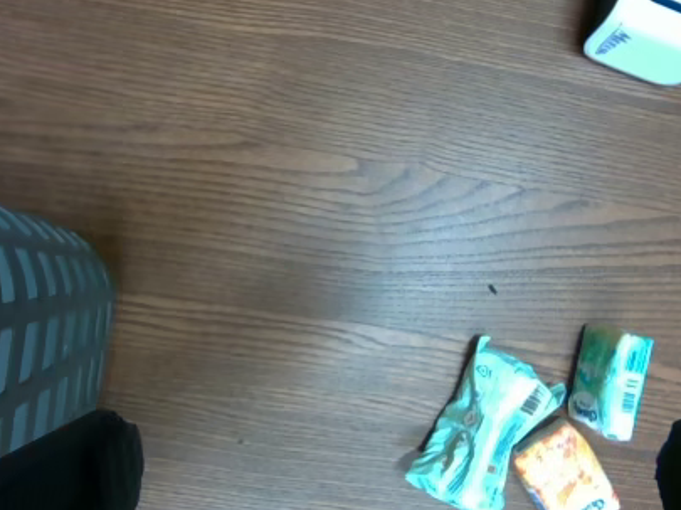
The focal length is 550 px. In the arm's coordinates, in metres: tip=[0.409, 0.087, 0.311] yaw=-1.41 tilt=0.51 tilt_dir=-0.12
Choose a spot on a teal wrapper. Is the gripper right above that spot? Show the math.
Teal wrapper: at (501, 403)
Spot straight below the gripper: (330, 308)
Gap right in the image ≈ 0.123 m
Gap up in the image ≈ -0.068 m
Image right, in the arm's axes = (cos(yaw), sin(yaw)) = (cos(-1.41), sin(-1.41)) = (0.160, -0.987)
Image up, in the arm's axes = (-sin(yaw), cos(yaw)) = (0.987, 0.160)
Move = gap right × image right + gap up × image up = 0.123 × (0.160, -0.987) + (-0.068) × (0.987, 0.160) = (-0.047, -0.132) m
Target = tip + move = (0.409, 0.087) + (-0.047, -0.132) = (0.362, -0.045) m
Distance to move = √((-0.047)² + (-0.132)²) = 0.140 m
Lined up (within 0.02 m)? 0.140 ≥ 0.02, so no
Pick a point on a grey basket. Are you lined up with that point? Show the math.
Grey basket: at (5, 364)
Spot straight below the gripper: (330, 308)
Gap right in the image ≈ -0.133 m
Gap up in the image ≈ -0.009 m
Image right, in the arm's axes = (cos(yaw), sin(yaw)) = (cos(-1.41), sin(-1.41)) = (0.160, -0.987)
Image up, in the arm's axes = (-sin(yaw), cos(yaw)) = (0.987, 0.160)
Move = gap right × image right + gap up × image up = -0.133 × (0.160, -0.987) + (-0.009) × (0.987, 0.160) = (-0.030, 0.130) m
Target = tip + move = (0.409, 0.087) + (-0.030, 0.130) = (0.379, 0.217) m
Distance to move = √((-0.030)² + 0.130²) = 0.133 m
Lined up (within 0.02 m)? 0.133 ≥ 0.02, so no
